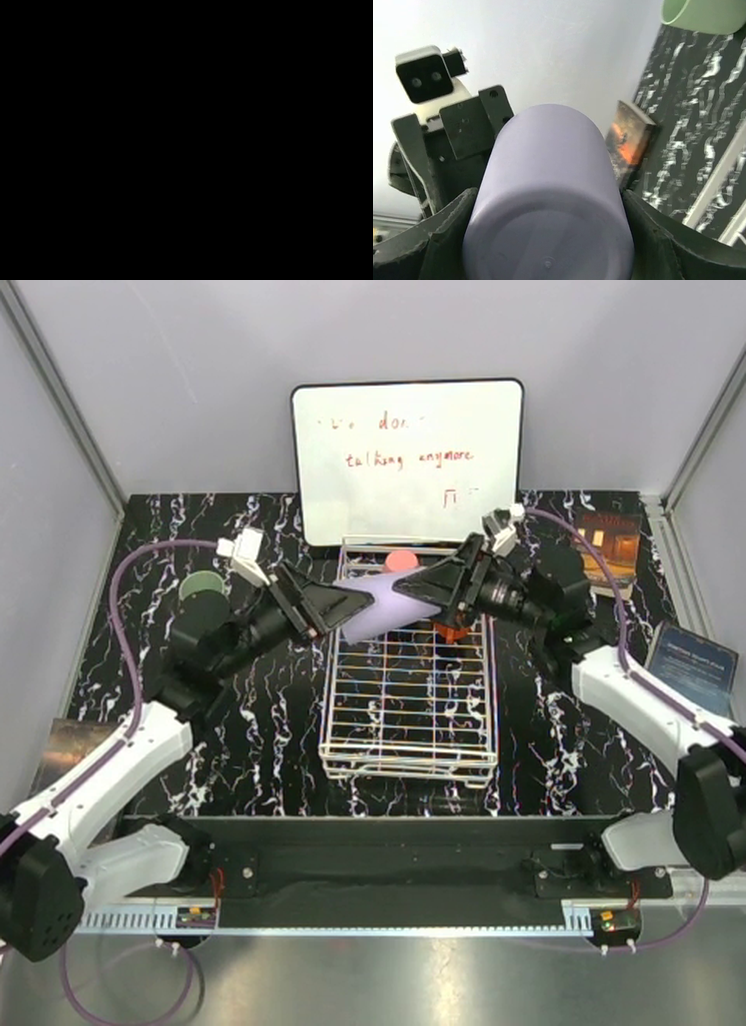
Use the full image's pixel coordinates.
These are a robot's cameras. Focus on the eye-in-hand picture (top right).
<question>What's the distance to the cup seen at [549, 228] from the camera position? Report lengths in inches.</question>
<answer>3.9 inches or so.</answer>
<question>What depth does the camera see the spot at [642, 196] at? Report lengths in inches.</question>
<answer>It's roughly 24.1 inches from the lens.</answer>
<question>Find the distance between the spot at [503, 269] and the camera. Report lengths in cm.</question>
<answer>It's 10.3 centimetres away.</answer>
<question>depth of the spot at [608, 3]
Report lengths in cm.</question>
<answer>About 68.2 centimetres.</answer>
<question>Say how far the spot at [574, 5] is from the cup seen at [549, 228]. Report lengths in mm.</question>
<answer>They're about 665 millimetres apart.</answer>
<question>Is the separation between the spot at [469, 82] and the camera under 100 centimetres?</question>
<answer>yes</answer>
